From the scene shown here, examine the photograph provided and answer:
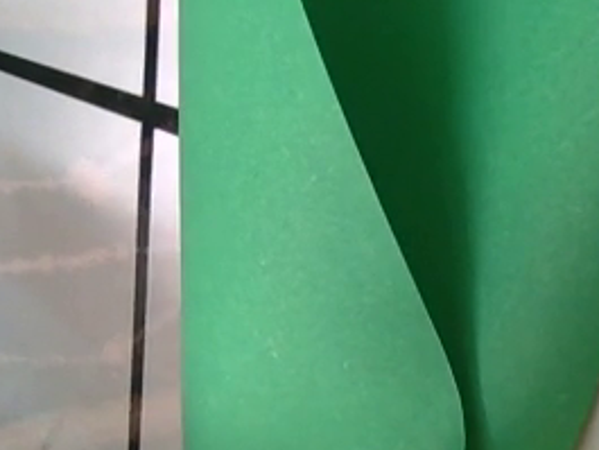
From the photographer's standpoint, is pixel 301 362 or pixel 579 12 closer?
pixel 579 12

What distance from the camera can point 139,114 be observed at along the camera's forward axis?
5.63 inches

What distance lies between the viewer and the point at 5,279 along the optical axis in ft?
0.64

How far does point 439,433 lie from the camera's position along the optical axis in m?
0.09

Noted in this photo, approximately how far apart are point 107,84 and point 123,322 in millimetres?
39

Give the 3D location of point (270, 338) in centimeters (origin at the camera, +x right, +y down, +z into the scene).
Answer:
(-0.3, 1.3, 10.1)

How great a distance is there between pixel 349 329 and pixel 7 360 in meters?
0.12

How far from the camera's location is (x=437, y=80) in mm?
86

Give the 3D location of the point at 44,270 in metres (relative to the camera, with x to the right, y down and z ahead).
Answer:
(-0.048, 0.009, 0.178)

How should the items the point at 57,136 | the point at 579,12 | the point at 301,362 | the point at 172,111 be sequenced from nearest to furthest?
the point at 579,12
the point at 301,362
the point at 172,111
the point at 57,136

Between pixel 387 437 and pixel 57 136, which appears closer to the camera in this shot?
pixel 387 437

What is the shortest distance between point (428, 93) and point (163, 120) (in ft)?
0.20

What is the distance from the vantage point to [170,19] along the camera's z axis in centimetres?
13.3

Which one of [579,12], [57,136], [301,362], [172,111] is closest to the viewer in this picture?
[579,12]

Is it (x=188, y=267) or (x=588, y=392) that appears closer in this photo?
(x=588, y=392)

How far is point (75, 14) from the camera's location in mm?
157

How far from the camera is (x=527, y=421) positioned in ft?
0.27

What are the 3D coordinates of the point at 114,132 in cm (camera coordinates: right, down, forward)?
(-3.0, -1.5, 15.0)

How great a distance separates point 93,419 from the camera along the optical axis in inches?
6.59

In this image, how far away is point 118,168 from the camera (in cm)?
15.0

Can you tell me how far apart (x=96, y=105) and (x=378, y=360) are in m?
0.08

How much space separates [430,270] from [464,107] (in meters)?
0.02
